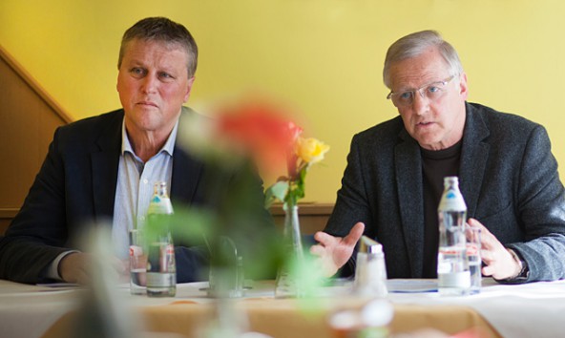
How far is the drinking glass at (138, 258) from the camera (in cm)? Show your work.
Edges: (137, 229), (137, 294)
Real size ≈ 11.3 cm
Apparent size = 294 - 229 = 65 px
Focal length ≈ 1810 px
Distance from the camera = focal length * real size / apparent size = 1810 * 11.3 / 65 = 314.7 cm
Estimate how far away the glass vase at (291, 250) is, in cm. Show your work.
Edges: (296, 205), (286, 297)
Real size ≈ 15.5 cm
Apparent size = sqrt((296 - 286)^2 + (297 - 205)^2) = 93 px
Distance from the camera = focal length * real size / apparent size = 1810 * 15.5 / 93 = 301.7 cm
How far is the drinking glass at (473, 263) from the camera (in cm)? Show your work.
Edges: (472, 227), (476, 293)
Real size ≈ 11.4 cm
Apparent size = sqrt((476 - 472)^2 + (293 - 227)^2) = 66 px
Distance from the camera = focal length * real size / apparent size = 1810 * 11.4 / 66 = 312.6 cm
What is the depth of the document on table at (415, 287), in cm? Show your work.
Edges: (387, 286), (437, 286)
Real size ≈ 8.9 cm
Apparent size = 437 - 387 = 50 px
Distance from the camera = focal length * real size / apparent size = 1810 * 8.9 / 50 = 322.2 cm
